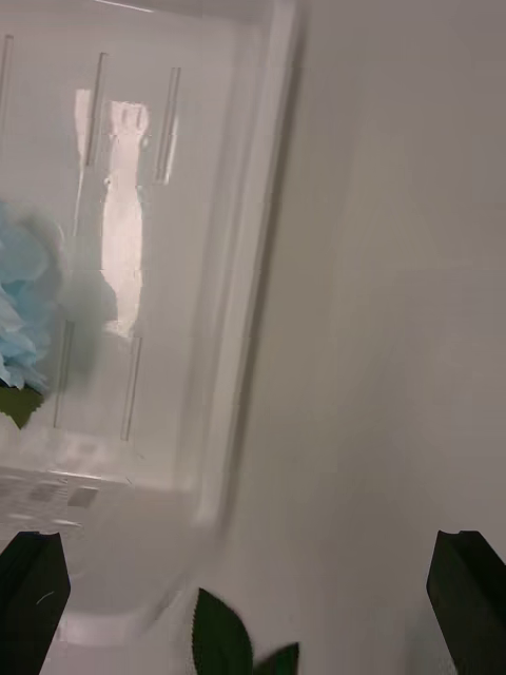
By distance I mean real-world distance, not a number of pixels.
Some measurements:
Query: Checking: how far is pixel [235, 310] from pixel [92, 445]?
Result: 14.1 cm.
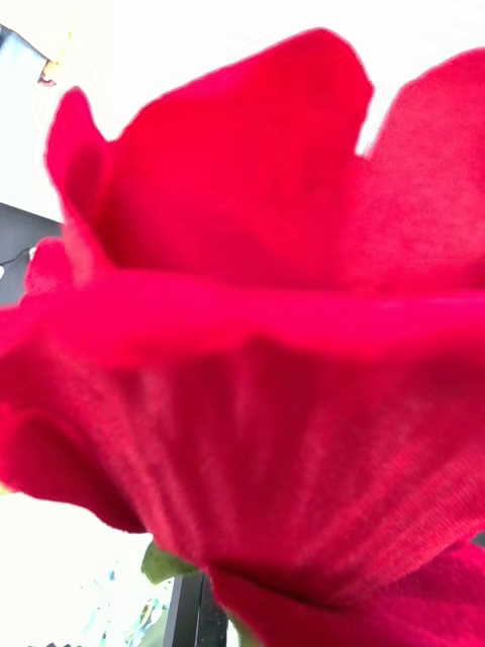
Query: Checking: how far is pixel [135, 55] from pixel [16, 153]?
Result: 66.2 cm.
